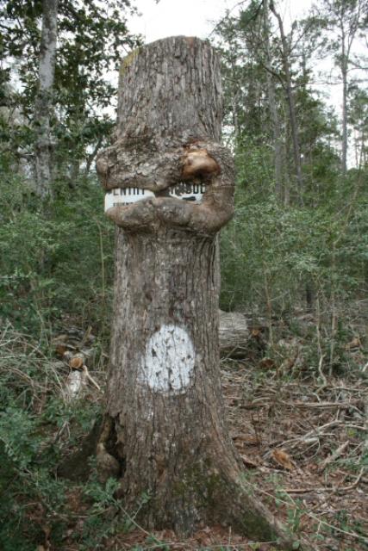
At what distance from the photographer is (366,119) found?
694cm

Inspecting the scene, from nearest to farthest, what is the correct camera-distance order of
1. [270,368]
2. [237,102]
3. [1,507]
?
[1,507], [270,368], [237,102]

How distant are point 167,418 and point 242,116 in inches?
674

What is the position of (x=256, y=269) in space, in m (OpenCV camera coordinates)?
(0.86, -0.08, 5.73)

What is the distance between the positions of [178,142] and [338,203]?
516 centimetres

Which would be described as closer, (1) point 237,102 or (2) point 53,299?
(2) point 53,299

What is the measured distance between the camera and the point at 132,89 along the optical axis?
2.52 meters

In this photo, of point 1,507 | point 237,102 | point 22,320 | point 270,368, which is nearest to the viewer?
point 1,507

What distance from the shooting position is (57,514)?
7.44 feet

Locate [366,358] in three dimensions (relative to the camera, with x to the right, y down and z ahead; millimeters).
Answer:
(1989, 905, 5227)

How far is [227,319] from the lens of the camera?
5914 millimetres

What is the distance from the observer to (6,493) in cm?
215

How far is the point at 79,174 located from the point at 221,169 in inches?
203

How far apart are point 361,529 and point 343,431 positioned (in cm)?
116

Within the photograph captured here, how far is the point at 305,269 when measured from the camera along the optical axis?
4770 mm

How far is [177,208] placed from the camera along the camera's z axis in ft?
7.50

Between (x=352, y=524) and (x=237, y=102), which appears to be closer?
(x=352, y=524)

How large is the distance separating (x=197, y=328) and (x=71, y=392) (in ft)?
5.12

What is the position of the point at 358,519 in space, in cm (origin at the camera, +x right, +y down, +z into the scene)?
(97, 136, 267)

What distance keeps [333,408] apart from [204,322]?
6.93 ft

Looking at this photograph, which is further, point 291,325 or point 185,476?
point 291,325

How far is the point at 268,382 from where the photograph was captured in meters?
4.45

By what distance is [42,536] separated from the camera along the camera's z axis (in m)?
2.29
